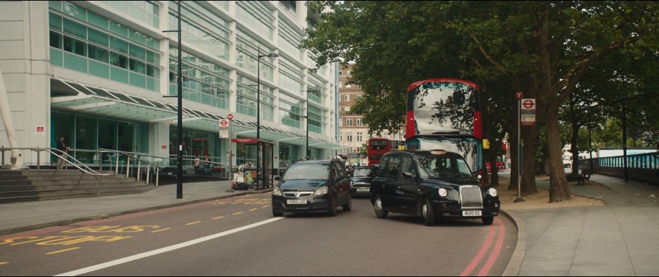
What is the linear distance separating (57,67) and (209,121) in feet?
43.8

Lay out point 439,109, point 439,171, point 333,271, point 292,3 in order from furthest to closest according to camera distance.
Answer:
point 292,3 → point 439,109 → point 439,171 → point 333,271

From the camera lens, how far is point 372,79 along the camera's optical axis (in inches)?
1107

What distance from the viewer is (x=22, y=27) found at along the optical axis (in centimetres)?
2752

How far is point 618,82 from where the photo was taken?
28.1m

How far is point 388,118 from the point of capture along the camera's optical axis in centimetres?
4150

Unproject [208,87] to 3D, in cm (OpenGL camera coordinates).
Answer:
(-930, 392, -4678)

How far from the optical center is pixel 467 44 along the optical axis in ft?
56.8

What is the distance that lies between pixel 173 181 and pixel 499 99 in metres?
17.7

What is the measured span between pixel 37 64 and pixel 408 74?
664 inches

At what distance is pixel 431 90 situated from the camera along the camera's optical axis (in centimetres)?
2059

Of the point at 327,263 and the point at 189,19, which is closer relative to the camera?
the point at 327,263

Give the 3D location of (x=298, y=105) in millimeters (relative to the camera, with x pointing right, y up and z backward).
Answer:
(-3699, 4031, -73812)

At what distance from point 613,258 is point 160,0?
117ft

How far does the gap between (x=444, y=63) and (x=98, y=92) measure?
1823cm

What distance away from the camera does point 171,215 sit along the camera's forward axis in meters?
16.9

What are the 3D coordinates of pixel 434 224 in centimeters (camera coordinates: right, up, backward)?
(236, -193, -1365)

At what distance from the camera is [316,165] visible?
16844 millimetres

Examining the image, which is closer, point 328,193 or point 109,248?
point 109,248

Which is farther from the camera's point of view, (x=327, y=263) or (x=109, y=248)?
(x=109, y=248)

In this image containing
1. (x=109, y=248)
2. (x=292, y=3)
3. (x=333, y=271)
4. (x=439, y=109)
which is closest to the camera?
(x=333, y=271)

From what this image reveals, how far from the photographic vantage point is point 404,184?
14352mm

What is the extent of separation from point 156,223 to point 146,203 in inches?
250
